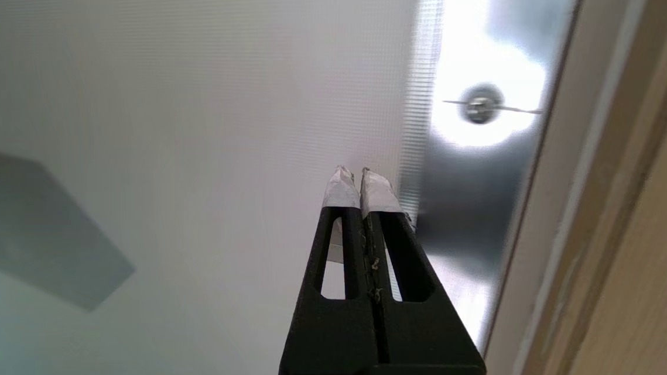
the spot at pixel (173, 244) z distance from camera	9in
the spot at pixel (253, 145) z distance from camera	7in
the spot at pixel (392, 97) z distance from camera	6in
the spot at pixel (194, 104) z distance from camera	8in
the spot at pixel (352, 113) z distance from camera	7in
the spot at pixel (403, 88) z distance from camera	6in
